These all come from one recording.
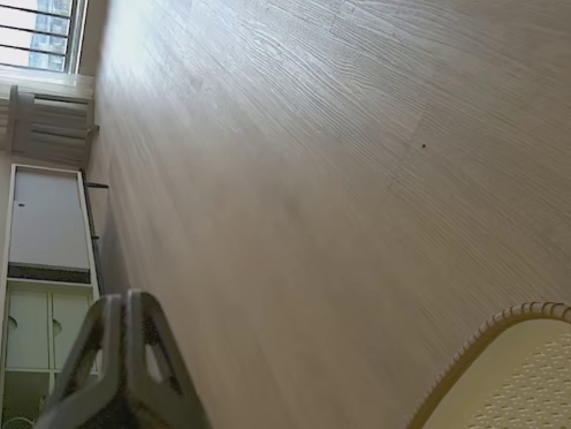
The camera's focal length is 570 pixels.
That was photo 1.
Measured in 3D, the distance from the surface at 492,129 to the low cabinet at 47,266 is 1.67 metres.
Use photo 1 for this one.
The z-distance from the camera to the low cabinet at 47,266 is 1.95 metres.
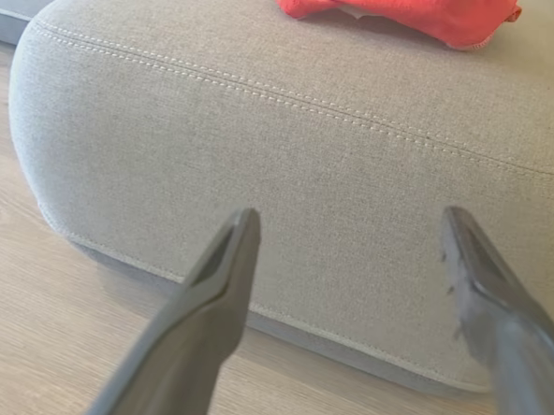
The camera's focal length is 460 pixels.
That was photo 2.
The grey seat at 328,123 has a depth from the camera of 0.34 metres.
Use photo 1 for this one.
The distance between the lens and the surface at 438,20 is 0.79 metres.
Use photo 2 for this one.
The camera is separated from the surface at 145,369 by 0.07 metres.
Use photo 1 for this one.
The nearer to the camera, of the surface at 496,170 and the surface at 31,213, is the surface at 496,170.
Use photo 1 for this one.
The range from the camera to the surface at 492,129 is 0.70 metres.
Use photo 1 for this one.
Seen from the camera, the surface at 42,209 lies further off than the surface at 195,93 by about 0.63 metres.
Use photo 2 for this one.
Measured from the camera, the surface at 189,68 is 0.37 metres away.
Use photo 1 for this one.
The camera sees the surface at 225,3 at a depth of 1.50 metres.
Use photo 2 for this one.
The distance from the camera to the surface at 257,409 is 0.52 metres.
